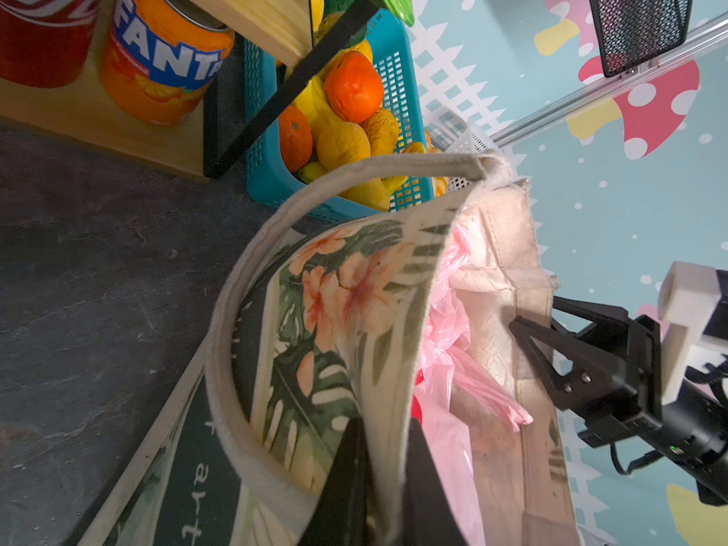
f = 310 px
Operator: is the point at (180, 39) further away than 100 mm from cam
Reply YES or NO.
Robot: YES
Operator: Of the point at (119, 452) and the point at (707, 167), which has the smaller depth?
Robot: The point at (119, 452)
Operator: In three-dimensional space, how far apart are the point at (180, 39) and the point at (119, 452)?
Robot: 264 mm
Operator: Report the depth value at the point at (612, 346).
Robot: 246 mm
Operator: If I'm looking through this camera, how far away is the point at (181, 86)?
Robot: 232 mm
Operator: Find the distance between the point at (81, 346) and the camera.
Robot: 227 mm
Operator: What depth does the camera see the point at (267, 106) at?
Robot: 218 mm
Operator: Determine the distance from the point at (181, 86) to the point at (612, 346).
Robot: 393 mm
